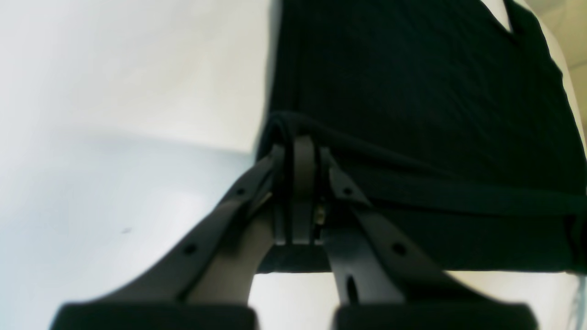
Find the real distance, not the image one, between the spot at (217, 108) and the spot at (176, 29).
Around 5.7 centimeters.
Find the real distance, not the image one, between the spot at (87, 148) and the spot at (285, 87).
Around 12.0 centimeters.
Find the real distance, not the image one, between the spot at (264, 123) and the spot at (57, 30).
Around 12.0 centimeters.
How far away does the spot at (87, 148) sit from the point where this was shot?
Around 12.4 centimeters.
